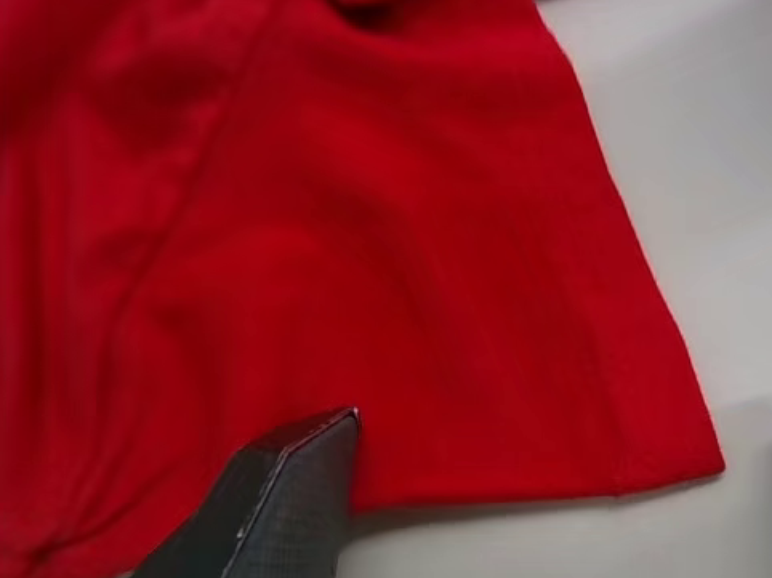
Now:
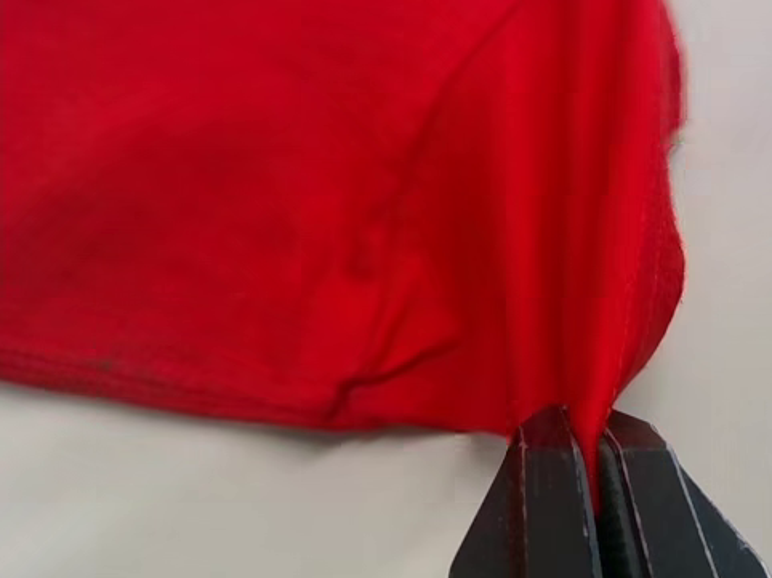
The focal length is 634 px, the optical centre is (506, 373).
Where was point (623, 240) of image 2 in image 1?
moved
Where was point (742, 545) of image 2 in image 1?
on the gripper
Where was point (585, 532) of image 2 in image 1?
on the gripper
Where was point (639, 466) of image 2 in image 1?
on the gripper
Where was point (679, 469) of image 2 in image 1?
on the gripper
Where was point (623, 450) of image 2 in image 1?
on the gripper
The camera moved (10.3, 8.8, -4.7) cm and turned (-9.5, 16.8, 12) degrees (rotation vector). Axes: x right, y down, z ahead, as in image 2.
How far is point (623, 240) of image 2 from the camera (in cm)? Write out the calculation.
Match in image 1: it moved, so can't triangulate
Estimated depth ~ 9.6 cm
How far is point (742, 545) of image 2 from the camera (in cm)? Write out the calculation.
Match in image 1: it moves with the camera, so can't triangulate
Estimated depth ~ 6.4 cm
